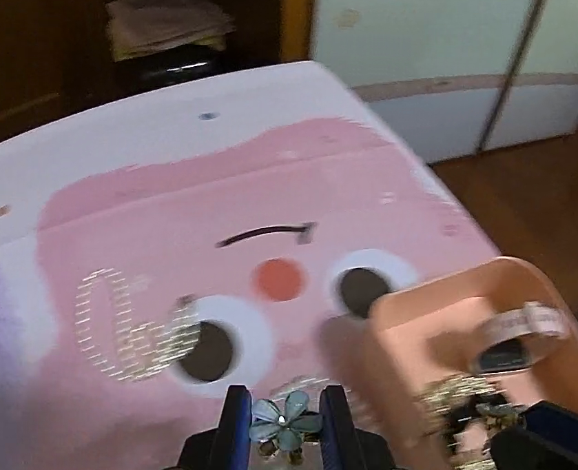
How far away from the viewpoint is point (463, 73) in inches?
43.90

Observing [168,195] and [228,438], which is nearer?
[228,438]

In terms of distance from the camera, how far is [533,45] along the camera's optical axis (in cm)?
112.2

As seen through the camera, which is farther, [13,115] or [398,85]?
[13,115]

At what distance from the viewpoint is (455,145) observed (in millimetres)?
1378

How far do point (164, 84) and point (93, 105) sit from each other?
530 millimetres

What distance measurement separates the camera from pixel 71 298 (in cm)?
26.3

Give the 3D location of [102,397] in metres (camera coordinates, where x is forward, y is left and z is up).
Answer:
(0.221, 0.111, -0.094)

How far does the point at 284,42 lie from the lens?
31.44 inches

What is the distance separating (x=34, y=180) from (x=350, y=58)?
2.553ft

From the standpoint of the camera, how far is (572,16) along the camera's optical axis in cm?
106.4

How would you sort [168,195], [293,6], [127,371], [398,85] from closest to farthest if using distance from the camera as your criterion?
1. [127,371]
2. [168,195]
3. [293,6]
4. [398,85]

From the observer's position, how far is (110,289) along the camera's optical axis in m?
0.270

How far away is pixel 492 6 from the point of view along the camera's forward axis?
939mm

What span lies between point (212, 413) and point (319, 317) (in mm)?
91

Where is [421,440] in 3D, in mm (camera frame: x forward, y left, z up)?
(188, -68, -101)

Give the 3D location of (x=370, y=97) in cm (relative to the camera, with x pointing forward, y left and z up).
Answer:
(104.7, -20.9, 35.9)

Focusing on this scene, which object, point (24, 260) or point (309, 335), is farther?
point (24, 260)

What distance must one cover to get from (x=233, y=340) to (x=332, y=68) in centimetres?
82.1

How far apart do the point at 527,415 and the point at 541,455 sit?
28 mm

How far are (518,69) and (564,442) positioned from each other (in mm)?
1416

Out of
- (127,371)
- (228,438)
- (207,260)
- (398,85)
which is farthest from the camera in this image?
(398,85)

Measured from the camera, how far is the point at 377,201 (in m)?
0.338
